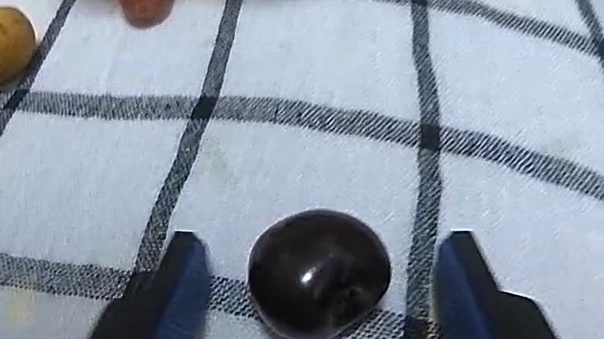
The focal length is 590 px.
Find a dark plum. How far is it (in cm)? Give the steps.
Pixel: (318, 277)
Opposite edges: (255, 310), (380, 239)
Size in the image = √((380 - 255)² + (310 - 239)²) = 144 px
Actual size ≈ 2.8 cm
Distance from the camera = focal length · actual size / size in the image = 590 · 2.8 / 144 = 11.5 cm
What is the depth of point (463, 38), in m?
0.174
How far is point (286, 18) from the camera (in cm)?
18.2
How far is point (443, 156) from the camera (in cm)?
14.7
